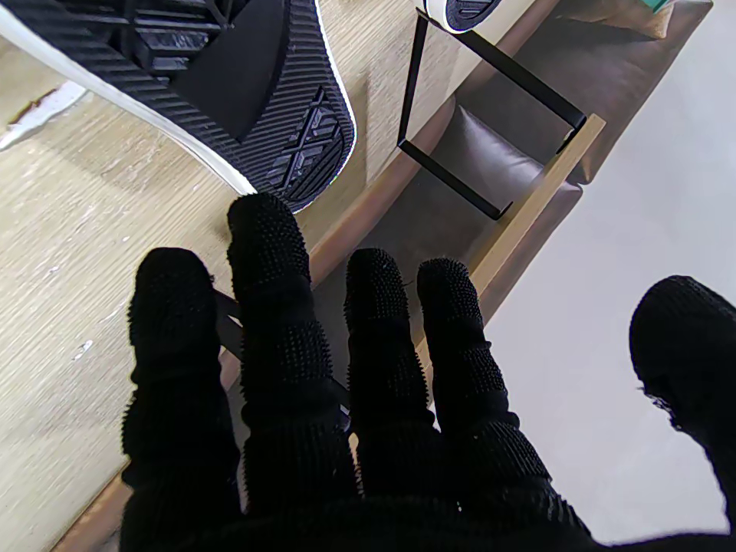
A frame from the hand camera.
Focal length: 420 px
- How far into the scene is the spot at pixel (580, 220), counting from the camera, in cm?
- Approximately 52.6 centimeters
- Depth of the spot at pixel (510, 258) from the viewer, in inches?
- Approximately 20.0 inches
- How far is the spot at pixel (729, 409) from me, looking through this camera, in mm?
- Approximately 66 millimeters
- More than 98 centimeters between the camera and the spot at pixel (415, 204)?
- No
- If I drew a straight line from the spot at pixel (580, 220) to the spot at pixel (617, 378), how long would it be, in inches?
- Approximately 7.8 inches
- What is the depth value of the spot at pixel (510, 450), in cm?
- Approximately 10.2 centimeters
